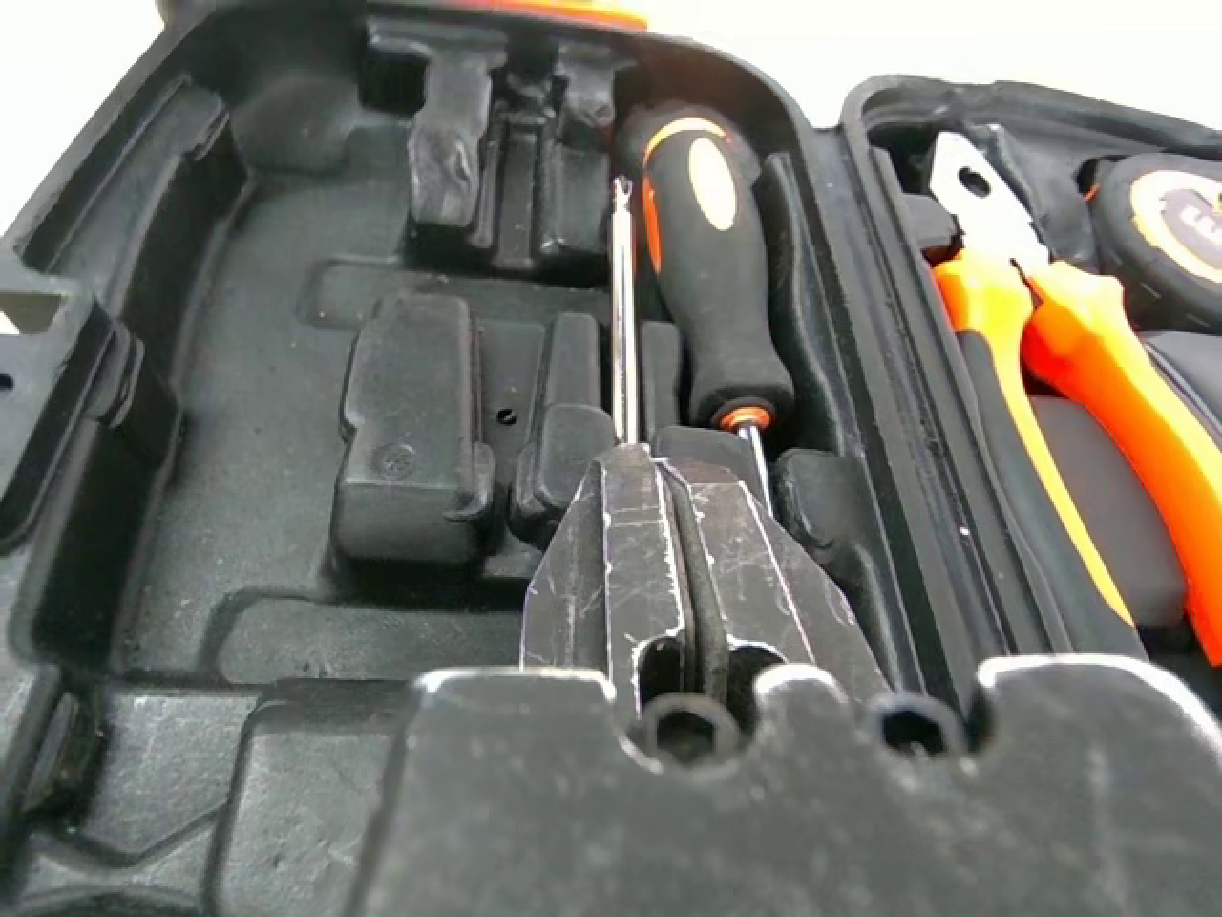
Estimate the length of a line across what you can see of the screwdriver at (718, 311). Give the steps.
Real span ≈ 1.8 cm
Edge pixels: (675, 320), (766, 303)
Span in the image = √((766 - 675)² + (320 - 303)²) = 93 px
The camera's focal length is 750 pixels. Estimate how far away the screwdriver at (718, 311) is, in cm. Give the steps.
Distance = focal length · real span / span in the image = 750 · 1.8 / 93 = 14.5 cm
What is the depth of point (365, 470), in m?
0.113
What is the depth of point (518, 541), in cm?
11.8
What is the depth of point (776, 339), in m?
0.152
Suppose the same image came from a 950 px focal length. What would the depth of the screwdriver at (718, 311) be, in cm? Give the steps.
Distance = focal length · real span / span in the image = 950 · 1.8 / 93 = 18.4 cm
